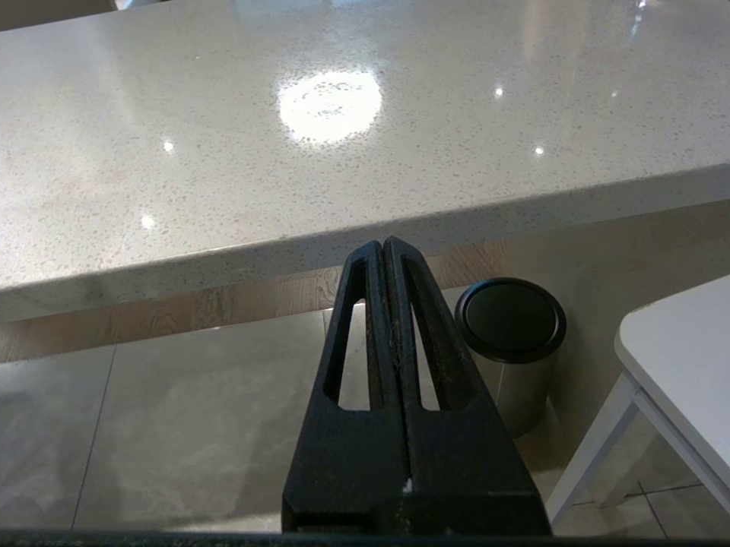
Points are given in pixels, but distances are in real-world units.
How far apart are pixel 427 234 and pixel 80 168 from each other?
0.332 m

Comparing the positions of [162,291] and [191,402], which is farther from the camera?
[191,402]

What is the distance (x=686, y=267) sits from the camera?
2.040ft

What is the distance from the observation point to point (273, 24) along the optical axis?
2.078 feet

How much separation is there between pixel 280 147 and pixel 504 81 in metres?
0.221

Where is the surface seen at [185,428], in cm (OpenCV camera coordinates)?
(-42.1, 36.6, 113.2)

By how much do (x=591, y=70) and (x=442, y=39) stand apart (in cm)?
16.3

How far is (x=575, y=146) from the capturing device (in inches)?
15.46

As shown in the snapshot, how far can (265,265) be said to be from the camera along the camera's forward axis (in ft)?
1.202

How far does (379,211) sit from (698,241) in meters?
0.452

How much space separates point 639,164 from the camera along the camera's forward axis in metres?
0.371

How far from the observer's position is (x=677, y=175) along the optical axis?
14.42 inches

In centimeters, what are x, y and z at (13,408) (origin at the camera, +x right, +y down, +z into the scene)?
(-89.7, 34.5, 120.4)

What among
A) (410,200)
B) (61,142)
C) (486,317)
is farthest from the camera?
(486,317)

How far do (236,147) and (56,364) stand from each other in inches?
45.87

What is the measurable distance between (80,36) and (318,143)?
1.667 ft

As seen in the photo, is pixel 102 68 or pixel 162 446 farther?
pixel 162 446

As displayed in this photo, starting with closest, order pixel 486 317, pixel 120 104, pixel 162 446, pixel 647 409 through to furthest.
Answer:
pixel 647 409 → pixel 120 104 → pixel 486 317 → pixel 162 446

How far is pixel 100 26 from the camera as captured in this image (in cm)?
71.2

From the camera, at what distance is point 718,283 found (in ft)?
1.427

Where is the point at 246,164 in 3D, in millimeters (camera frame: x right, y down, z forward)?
(-102, -94, 421)

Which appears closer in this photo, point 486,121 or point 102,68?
point 486,121

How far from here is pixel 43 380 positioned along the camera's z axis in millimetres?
1255
